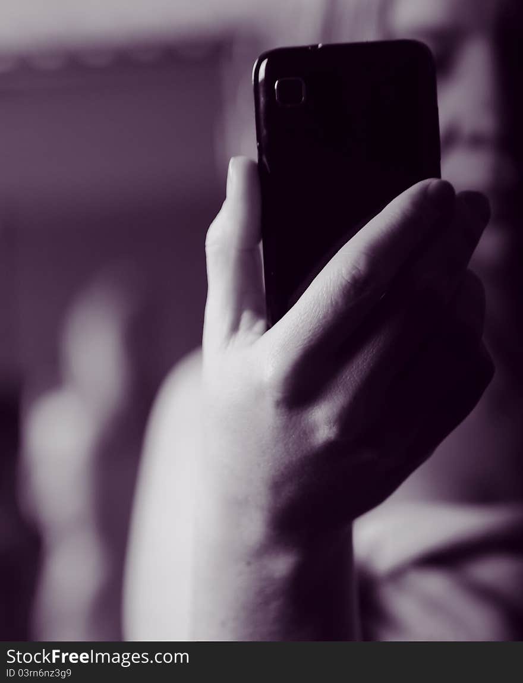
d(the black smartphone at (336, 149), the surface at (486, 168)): 0.143 meters
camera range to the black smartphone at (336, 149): 0.310 meters
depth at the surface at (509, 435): 0.414 meters
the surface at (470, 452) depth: 0.410 meters
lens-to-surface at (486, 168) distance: 0.425 meters
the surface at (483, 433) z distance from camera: 0.413 meters
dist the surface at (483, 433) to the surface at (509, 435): 0.012 meters
